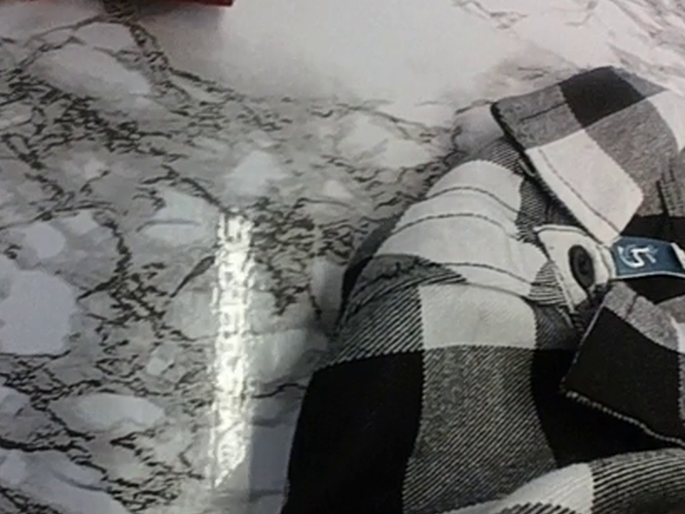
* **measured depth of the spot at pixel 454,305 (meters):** 0.123
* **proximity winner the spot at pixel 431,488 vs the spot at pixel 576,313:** spot at pixel 431,488
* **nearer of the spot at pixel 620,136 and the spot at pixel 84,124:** spot at pixel 84,124
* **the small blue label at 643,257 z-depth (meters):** 0.164
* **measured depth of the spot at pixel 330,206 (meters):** 0.156
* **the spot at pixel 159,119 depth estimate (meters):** 0.146
